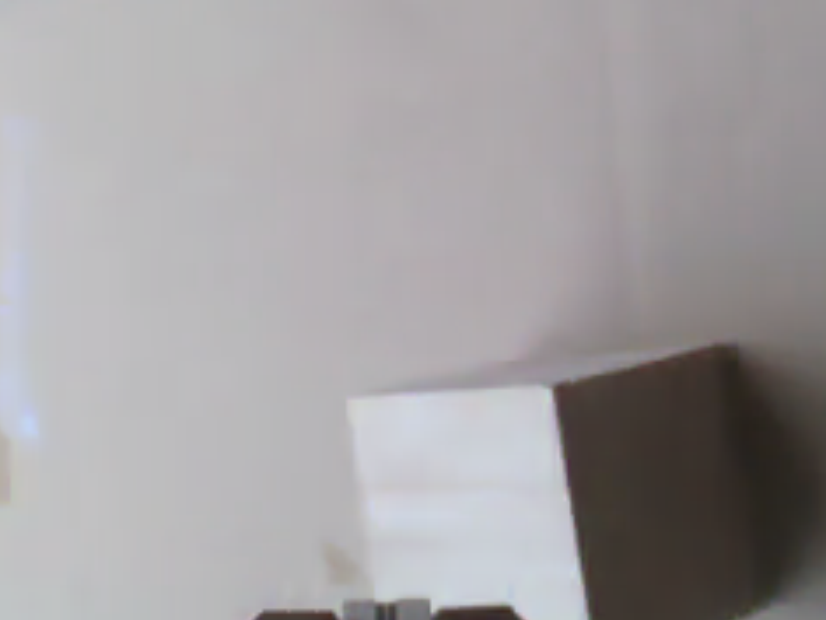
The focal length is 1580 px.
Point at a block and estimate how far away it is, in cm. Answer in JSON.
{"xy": [554, 485], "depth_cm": 30.3}
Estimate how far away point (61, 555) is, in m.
0.495
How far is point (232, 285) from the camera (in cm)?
43.8
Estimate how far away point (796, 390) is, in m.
0.337
